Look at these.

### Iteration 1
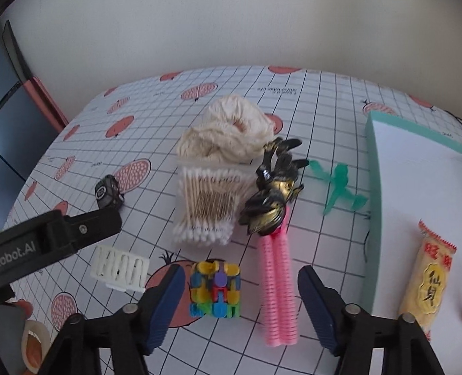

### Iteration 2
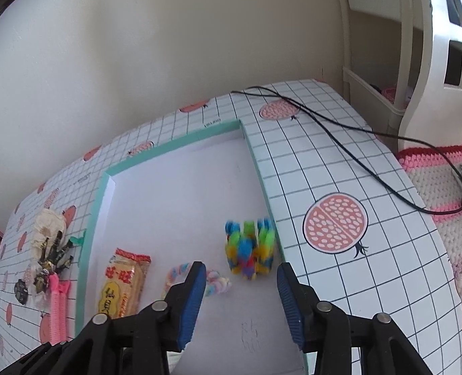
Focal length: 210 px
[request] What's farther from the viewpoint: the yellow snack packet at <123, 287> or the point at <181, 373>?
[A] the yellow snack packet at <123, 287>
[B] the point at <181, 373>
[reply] [A] the yellow snack packet at <123, 287>
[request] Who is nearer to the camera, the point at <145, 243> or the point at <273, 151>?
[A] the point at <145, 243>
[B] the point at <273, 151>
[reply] [A] the point at <145, 243>
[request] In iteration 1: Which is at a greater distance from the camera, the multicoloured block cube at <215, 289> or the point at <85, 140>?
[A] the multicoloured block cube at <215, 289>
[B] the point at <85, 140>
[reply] [B] the point at <85, 140>
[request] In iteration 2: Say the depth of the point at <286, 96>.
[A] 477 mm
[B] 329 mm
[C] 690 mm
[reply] [B] 329 mm
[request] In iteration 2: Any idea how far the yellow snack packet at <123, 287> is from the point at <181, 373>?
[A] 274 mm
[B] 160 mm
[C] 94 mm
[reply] [C] 94 mm
